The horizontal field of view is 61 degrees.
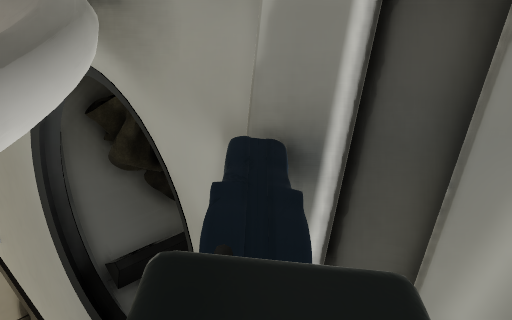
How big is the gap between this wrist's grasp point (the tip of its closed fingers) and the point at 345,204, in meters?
0.042

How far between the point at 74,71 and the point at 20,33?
26 millimetres

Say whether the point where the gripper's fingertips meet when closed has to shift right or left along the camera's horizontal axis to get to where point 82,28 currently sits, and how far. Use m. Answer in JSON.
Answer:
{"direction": "left", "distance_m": 0.090}

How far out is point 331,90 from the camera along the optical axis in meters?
0.149

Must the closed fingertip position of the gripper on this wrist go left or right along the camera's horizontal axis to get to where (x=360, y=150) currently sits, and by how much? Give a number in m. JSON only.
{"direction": "right", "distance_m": 0.040}

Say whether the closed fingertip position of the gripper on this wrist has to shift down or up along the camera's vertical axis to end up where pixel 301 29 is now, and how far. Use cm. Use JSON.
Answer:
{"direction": "up", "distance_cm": 4.4}

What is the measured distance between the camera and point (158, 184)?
701mm

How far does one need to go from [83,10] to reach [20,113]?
0.341 ft

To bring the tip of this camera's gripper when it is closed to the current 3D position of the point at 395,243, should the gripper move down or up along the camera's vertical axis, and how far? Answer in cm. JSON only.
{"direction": "down", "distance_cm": 3.3}

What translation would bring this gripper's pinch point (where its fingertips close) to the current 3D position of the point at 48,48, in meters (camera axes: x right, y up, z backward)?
(-0.089, 0.047, -0.020)

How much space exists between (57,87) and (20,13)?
0.210 feet

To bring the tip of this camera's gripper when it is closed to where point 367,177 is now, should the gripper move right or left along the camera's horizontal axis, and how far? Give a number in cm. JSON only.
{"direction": "right", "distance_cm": 4.3}

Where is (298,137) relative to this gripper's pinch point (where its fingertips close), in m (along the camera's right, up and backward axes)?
(0.016, 0.007, 0.004)

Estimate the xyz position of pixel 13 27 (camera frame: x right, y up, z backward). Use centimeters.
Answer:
(-10.5, 5.7, -18.9)

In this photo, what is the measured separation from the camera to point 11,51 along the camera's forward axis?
6.83 inches

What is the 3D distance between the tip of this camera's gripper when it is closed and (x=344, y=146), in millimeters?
34

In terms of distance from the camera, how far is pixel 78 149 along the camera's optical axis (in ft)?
2.074

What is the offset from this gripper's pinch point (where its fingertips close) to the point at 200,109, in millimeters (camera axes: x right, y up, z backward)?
(-34, 30, -102)

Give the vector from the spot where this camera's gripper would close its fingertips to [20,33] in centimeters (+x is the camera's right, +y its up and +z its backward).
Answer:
(-10.1, 5.3, -1.8)

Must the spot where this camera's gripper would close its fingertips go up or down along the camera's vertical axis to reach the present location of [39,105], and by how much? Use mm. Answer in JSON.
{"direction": "up", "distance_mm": 21}
